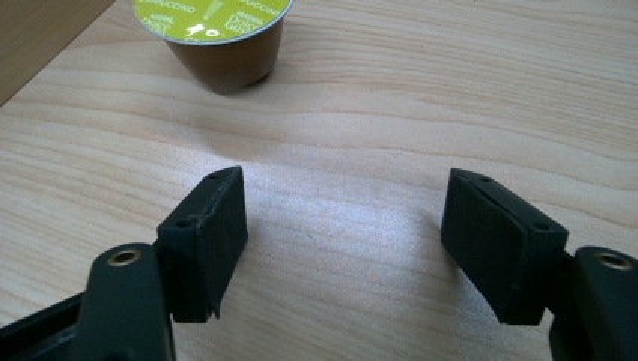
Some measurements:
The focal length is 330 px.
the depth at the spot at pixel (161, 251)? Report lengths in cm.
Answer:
About 6.2 centimeters.
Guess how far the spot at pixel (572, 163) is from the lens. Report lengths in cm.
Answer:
About 11.9 centimeters.
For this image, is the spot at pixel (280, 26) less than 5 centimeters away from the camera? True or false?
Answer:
False.
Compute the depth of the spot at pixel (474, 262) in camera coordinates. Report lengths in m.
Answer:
About 0.078 meters.
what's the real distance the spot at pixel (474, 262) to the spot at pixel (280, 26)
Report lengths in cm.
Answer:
About 9.4 centimeters.
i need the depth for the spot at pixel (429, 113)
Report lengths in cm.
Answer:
About 13.0 centimeters.
